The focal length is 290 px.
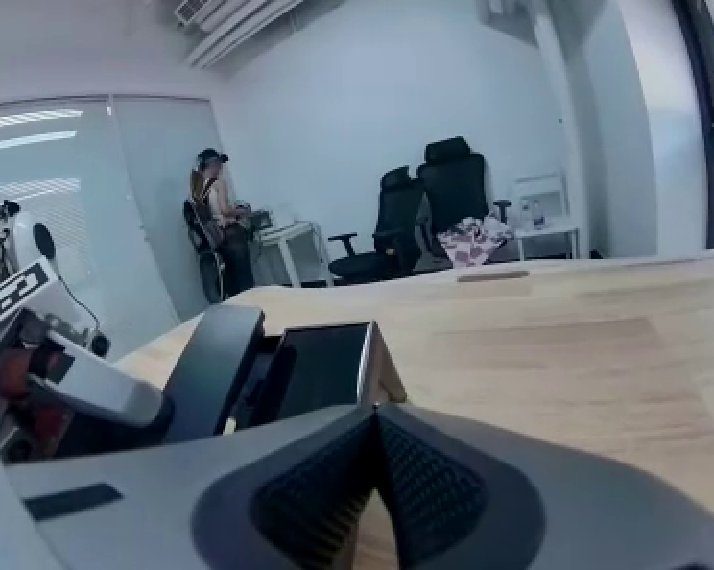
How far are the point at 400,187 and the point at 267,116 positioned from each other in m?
1.631

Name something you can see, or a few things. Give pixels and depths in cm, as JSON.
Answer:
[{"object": "handset", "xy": [215, 359], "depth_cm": 18.7}]

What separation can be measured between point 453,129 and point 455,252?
103.6 cm

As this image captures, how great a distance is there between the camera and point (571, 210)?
160.9cm

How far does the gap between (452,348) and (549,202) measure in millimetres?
2110

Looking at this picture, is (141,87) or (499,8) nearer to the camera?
(499,8)

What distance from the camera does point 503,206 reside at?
1.741 metres

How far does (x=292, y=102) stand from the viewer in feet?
8.083

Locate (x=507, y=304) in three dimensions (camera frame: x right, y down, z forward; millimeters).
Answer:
(196, 27, 351)

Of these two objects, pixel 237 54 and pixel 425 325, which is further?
pixel 237 54

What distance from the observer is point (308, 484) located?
0.259ft

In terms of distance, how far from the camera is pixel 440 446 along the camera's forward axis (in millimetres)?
80

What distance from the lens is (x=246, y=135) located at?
2.803 m

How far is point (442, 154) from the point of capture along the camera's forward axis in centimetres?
201.5

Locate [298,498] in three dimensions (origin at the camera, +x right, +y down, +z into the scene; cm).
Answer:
(-1.8, 6.4, 7.7)

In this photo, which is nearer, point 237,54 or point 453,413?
point 453,413

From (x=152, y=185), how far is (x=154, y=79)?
1.071m

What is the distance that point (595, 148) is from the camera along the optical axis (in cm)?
136.4
